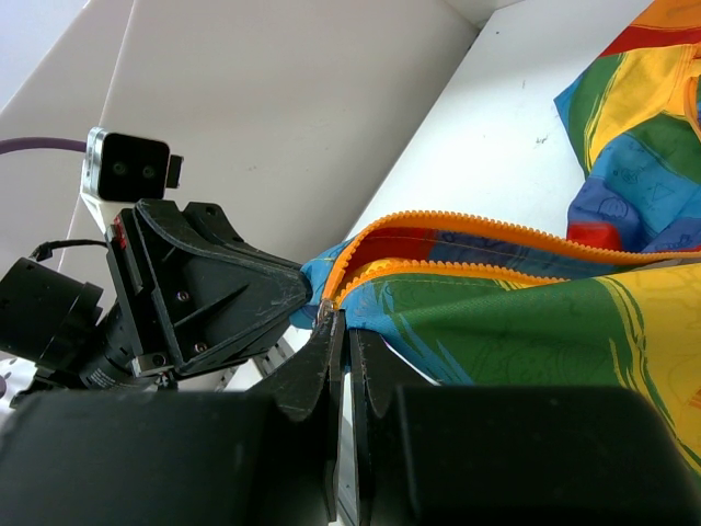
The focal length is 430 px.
### Pixel [125, 111] and pixel [336, 311]: which is further from the camera?
pixel [125, 111]

### Pixel [398, 330] and pixel [223, 164]: which is further from the camera?
pixel [223, 164]

### Pixel [94, 331] and pixel [149, 53]: which is further from the camera?
pixel [149, 53]

### Distance of pixel [563, 335] from the lens?
14.2 cm

